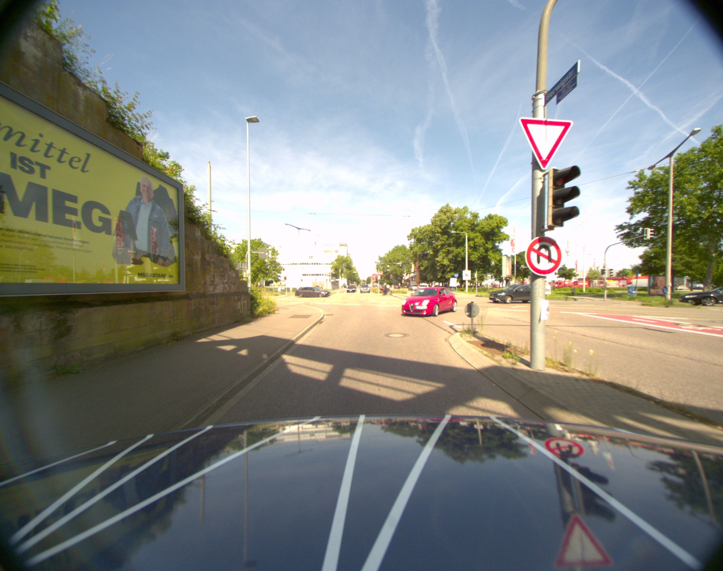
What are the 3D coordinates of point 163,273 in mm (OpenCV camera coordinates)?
(-4791, -345, 6107)

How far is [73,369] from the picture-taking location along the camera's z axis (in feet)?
14.3

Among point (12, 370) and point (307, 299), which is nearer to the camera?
point (12, 370)

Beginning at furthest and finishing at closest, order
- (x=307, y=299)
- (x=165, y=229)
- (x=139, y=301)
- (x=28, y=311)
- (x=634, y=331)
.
(x=307, y=299) → (x=634, y=331) → (x=165, y=229) → (x=139, y=301) → (x=28, y=311)

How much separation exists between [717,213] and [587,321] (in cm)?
2041

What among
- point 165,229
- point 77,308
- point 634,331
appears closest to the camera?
point 77,308

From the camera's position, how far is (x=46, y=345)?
398 cm

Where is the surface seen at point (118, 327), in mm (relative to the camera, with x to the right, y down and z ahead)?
(-4966, 795, 5163)

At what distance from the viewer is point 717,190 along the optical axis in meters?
19.8

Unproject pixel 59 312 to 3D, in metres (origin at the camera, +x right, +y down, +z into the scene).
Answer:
(-5.05, 0.41, 4.23)

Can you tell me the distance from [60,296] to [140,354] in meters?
2.17

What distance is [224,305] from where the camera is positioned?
30.1 ft

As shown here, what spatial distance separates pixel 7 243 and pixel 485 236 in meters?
66.7

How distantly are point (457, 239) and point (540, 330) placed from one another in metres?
60.7

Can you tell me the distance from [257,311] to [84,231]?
24.2 ft

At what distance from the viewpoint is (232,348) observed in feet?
21.4

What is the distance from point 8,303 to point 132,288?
74.7 inches

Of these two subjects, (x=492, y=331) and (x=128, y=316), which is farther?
(x=492, y=331)

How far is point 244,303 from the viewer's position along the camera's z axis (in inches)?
416

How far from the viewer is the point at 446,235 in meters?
62.3

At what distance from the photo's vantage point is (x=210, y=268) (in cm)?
842

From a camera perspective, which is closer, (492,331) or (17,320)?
(17,320)

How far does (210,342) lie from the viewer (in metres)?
7.22
